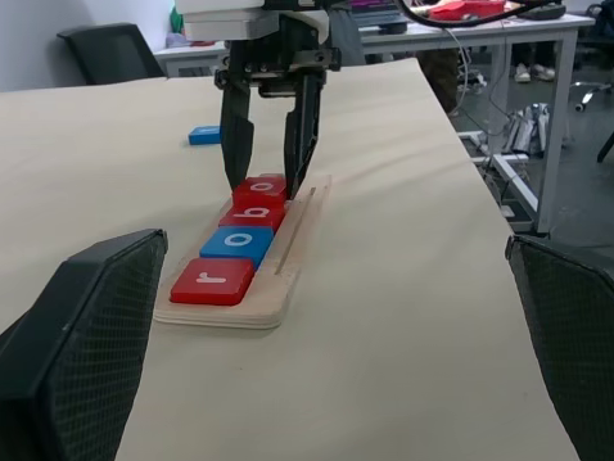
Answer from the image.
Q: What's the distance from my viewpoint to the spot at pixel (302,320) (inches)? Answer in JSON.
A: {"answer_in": 8.0}
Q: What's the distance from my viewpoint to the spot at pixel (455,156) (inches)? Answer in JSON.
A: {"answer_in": 13.6}
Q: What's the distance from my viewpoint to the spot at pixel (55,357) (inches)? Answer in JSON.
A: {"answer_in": 2.3}
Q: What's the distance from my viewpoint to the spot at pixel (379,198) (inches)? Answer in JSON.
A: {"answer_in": 11.5}
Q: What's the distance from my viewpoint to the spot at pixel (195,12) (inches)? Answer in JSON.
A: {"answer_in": 9.7}
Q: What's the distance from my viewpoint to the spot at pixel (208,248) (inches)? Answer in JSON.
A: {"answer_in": 9.4}
